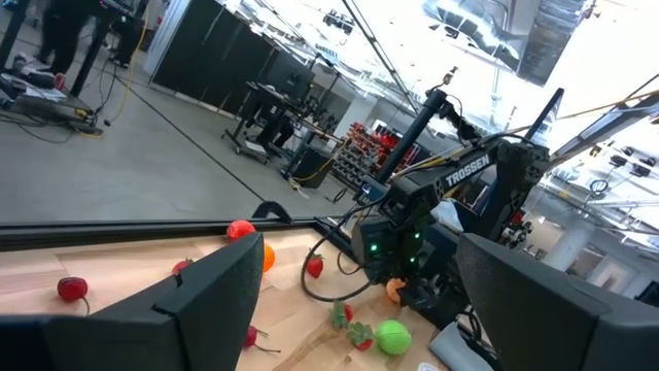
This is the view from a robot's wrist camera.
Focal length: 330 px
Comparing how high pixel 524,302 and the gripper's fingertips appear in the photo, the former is lower.
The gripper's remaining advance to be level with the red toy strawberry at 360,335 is 287 mm.
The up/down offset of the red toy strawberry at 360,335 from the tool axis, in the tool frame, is 311 mm down.
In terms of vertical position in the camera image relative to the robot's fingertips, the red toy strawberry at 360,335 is further down.
